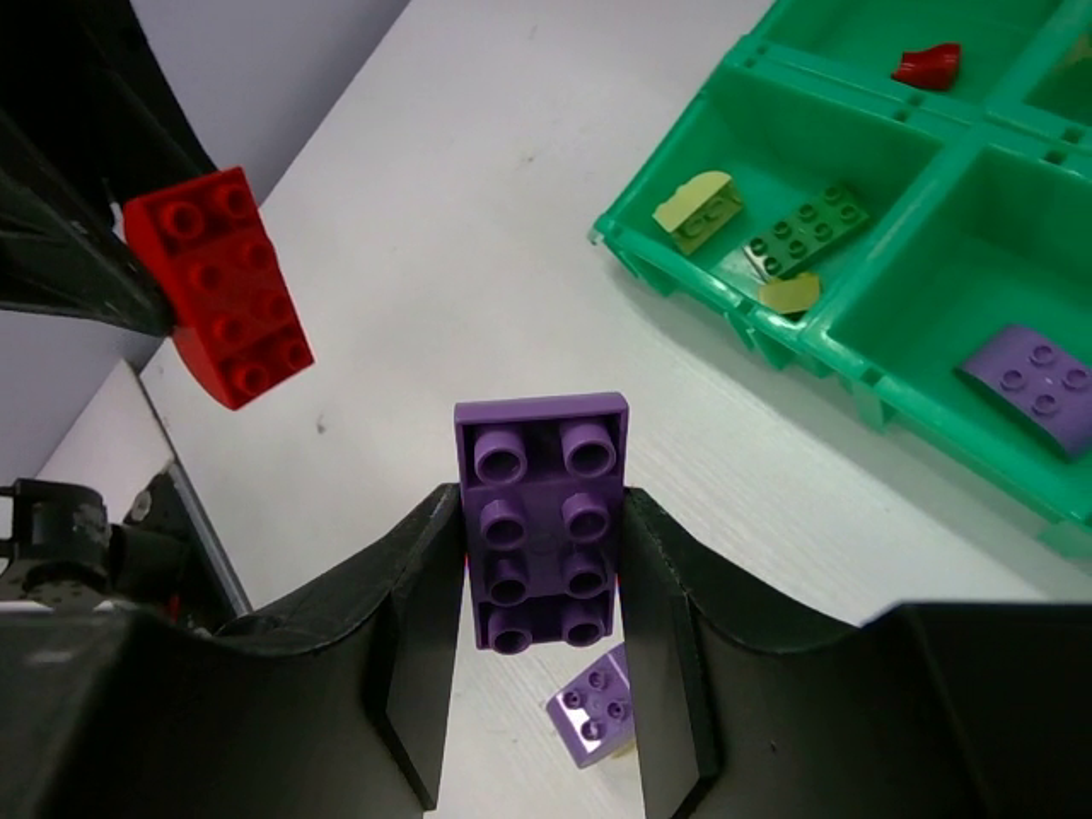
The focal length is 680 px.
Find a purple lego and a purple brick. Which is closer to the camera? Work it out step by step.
Purple lego: at (540, 459), depth: about 12.8 cm
Purple brick: at (589, 712), depth: about 31.3 cm
Comparison: 12.8 < 31.3
Closer to the camera: purple lego
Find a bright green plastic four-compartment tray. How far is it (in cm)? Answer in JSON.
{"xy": [968, 174], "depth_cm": 28.1}
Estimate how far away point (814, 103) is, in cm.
33.1
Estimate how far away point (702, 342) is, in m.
0.406
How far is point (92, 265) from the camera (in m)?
0.182
